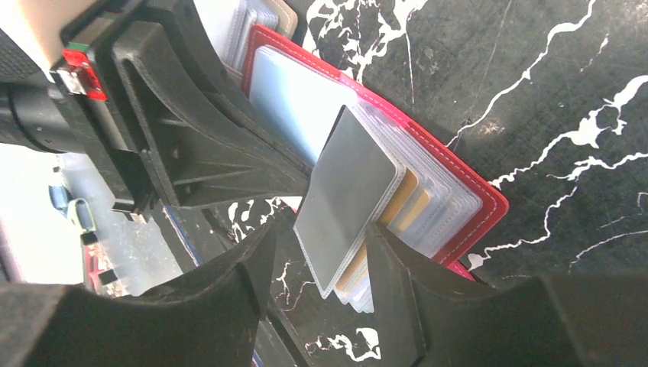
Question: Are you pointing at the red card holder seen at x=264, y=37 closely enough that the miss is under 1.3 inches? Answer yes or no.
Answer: No.

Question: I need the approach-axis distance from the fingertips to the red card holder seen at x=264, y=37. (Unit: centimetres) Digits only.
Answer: 9.2

